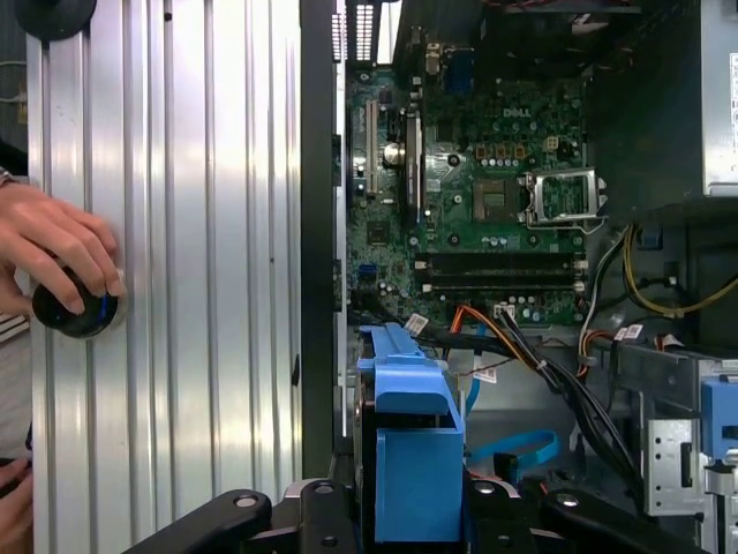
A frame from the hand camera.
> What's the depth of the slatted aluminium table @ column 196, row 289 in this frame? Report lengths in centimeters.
44.6 centimeters
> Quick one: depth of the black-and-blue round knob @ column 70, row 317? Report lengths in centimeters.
39.1 centimeters
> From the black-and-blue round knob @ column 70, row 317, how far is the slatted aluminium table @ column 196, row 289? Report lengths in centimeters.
10.8 centimeters
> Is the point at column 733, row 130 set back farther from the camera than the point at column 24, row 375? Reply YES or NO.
NO
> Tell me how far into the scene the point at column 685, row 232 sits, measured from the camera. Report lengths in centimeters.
44.3 centimeters
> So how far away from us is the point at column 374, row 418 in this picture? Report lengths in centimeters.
11.7 centimeters
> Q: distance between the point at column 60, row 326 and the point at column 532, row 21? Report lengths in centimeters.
43.8 centimeters
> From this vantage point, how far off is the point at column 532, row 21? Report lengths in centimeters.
30.1 centimeters
